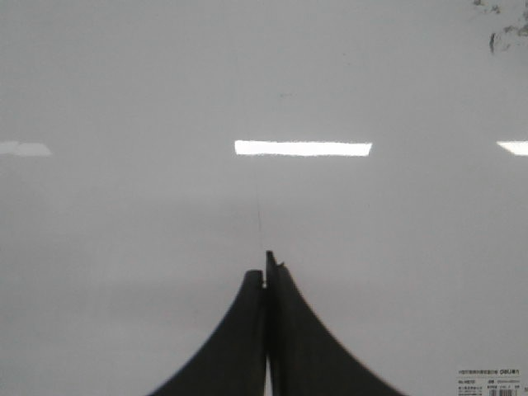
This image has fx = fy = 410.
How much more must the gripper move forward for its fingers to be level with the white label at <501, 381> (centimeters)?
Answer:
14.6 centimeters.
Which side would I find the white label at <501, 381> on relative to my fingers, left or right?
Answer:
Right.
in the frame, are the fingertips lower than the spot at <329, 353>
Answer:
No.
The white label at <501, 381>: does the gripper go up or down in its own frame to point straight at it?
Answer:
Down.
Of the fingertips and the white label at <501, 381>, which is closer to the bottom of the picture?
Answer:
The white label at <501, 381>.
